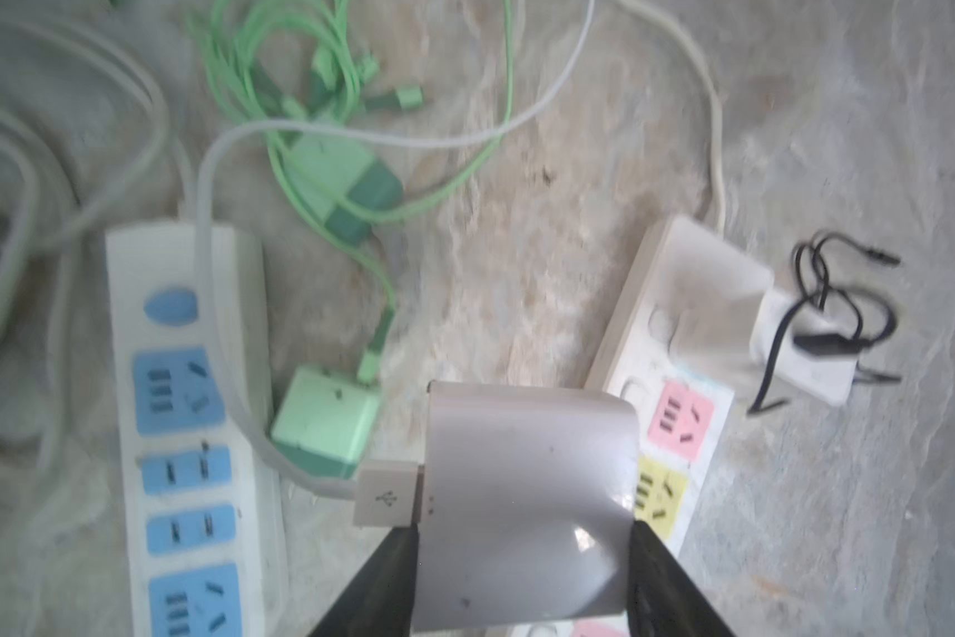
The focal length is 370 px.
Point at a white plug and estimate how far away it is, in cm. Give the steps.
Location: (524, 490)
Edge pixels: (421, 506), (633, 521)
Apparent span = sqrt((633 - 421)^2 + (521 - 506)^2) = 213 px
Real span: about 4.6 cm
Depth = focal length * real span / apparent span = 370 * 4.6 / 213 = 8.0 cm
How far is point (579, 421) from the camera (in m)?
0.08
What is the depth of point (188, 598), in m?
0.16
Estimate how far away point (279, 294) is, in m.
0.20
